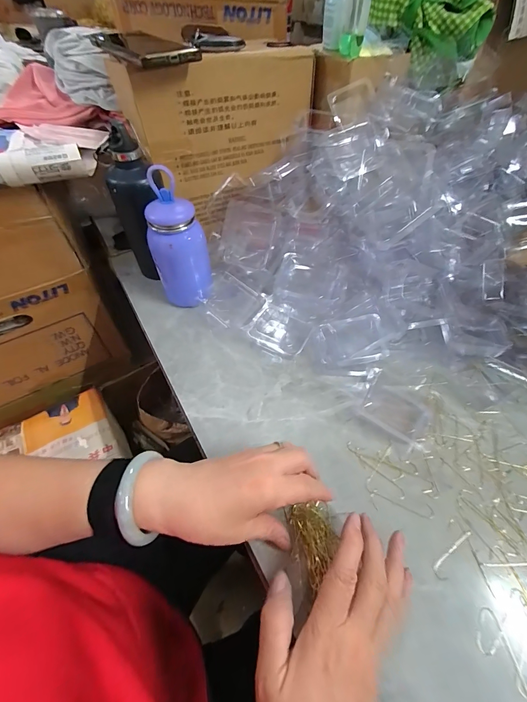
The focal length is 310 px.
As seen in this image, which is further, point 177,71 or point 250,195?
point 250,195

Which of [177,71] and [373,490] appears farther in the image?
[177,71]

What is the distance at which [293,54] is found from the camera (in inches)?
16.15

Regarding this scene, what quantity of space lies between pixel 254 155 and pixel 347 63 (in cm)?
19.3

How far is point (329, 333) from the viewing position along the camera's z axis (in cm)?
42.4

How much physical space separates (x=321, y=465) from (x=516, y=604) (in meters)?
0.198

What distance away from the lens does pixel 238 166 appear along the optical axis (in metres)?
0.502

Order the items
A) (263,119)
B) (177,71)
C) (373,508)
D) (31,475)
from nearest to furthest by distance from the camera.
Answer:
(31,475) → (373,508) → (177,71) → (263,119)

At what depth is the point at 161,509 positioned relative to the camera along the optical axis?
0.252m

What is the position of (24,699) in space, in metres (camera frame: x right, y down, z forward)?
(-0.125, 0.183, 0.199)

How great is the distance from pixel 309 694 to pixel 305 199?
0.522 meters

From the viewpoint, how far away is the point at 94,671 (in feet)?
0.793

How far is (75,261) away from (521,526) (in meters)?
0.704

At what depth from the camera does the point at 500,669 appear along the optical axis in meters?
0.254

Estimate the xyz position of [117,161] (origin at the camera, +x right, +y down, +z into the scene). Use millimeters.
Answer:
(-185, -248, 388)

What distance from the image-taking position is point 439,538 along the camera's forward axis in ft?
0.991

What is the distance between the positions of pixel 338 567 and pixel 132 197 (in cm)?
46.6

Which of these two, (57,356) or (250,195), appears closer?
(250,195)

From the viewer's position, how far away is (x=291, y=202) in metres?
0.475

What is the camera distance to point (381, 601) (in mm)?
238

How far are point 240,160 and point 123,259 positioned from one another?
0.888 ft

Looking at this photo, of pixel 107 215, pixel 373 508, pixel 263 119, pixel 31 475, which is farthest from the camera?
pixel 107 215

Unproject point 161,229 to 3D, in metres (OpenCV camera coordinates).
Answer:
(-0.122, -0.154, 0.376)
